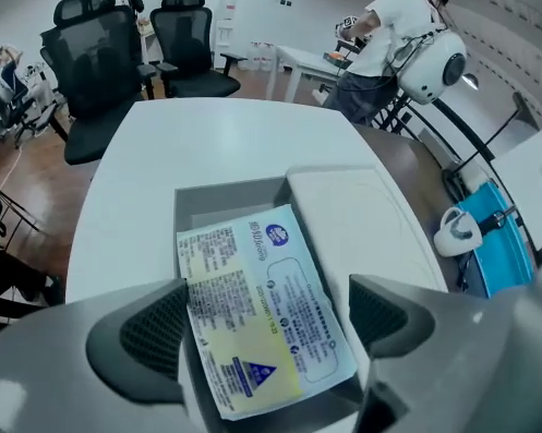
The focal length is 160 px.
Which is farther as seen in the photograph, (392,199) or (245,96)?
(245,96)

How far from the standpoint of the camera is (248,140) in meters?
0.293

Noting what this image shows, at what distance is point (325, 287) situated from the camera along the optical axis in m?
0.140

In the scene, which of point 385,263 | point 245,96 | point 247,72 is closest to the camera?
point 385,263

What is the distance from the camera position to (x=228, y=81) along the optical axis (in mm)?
1069

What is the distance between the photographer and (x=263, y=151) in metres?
0.288

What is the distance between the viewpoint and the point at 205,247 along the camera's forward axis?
0.374 ft

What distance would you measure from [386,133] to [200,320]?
2.512 ft

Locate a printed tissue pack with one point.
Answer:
(261, 302)

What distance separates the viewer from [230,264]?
4.37 inches

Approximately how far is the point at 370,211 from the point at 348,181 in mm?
44

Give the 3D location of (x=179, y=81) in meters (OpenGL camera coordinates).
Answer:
(-0.701, 1.042, -0.927)

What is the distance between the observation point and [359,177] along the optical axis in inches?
7.93

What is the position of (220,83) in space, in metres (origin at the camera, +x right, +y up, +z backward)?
(-0.384, 1.041, -1.024)

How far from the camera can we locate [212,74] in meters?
1.089

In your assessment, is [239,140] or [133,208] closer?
[133,208]

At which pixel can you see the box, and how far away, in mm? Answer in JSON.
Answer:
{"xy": [226, 196], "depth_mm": 190}

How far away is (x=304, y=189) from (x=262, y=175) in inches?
4.28

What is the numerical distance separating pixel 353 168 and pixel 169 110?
0.389m
